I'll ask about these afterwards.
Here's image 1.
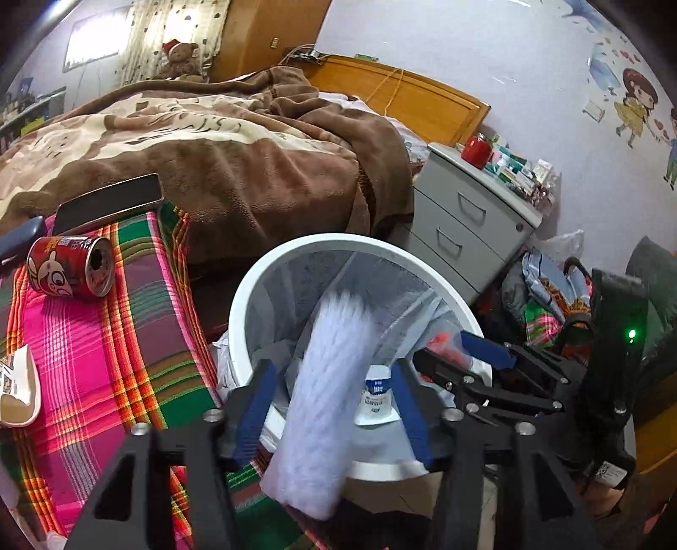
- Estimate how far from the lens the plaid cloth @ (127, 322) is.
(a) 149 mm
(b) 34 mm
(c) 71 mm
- a
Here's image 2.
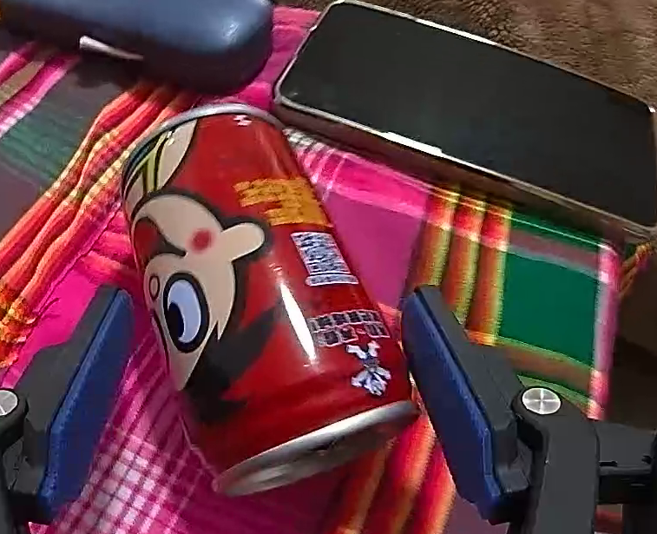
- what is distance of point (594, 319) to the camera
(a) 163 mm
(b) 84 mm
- a
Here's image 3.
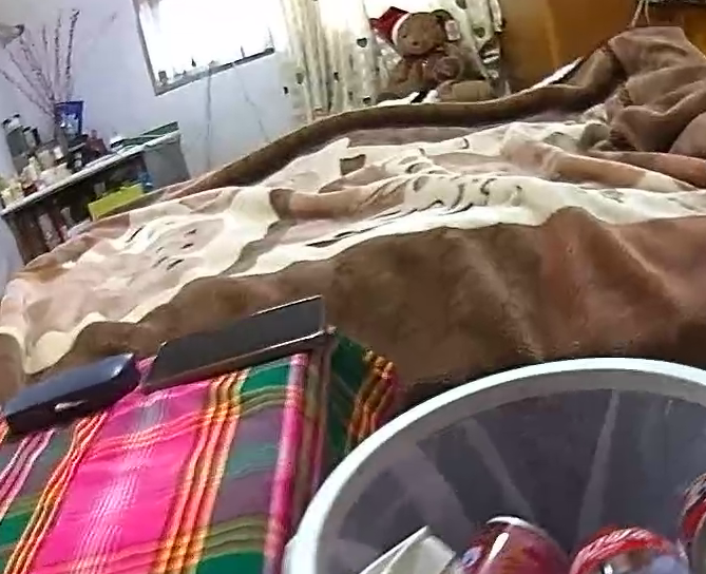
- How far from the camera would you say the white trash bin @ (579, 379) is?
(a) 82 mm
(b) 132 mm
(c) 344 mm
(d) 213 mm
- c
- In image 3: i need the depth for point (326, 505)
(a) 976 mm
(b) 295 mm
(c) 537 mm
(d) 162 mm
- b
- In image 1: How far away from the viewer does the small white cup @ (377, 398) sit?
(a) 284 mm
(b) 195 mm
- a
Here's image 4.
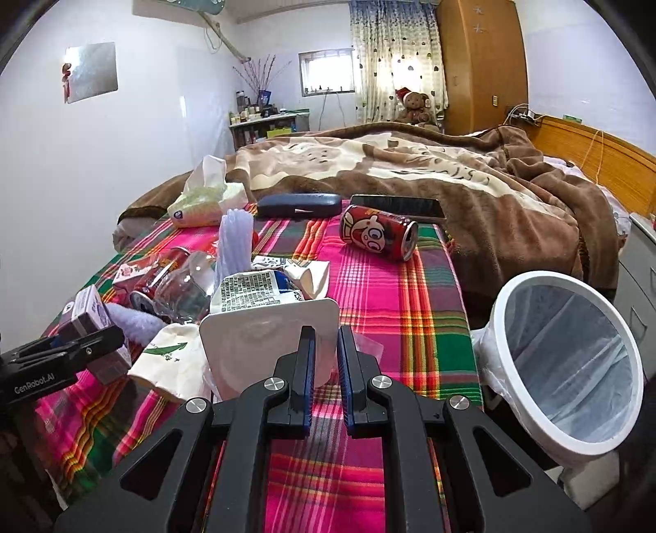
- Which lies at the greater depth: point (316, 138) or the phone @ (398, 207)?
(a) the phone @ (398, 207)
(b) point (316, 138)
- b
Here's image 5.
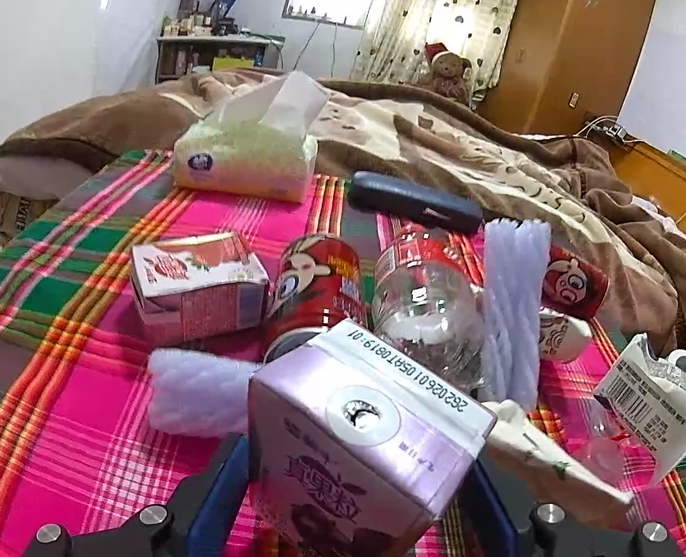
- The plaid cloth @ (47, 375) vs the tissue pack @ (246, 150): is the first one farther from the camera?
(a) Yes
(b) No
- b
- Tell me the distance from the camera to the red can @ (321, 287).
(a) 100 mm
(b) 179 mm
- b
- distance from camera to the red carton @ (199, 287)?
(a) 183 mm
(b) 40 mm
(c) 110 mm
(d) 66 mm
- a
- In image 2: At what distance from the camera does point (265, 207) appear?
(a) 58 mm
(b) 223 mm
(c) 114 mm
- c
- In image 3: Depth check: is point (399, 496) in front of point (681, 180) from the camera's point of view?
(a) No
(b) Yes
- b
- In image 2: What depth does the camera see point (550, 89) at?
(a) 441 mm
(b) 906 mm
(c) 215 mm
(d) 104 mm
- c
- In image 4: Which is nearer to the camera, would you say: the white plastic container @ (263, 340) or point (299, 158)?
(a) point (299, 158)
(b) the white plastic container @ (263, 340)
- b
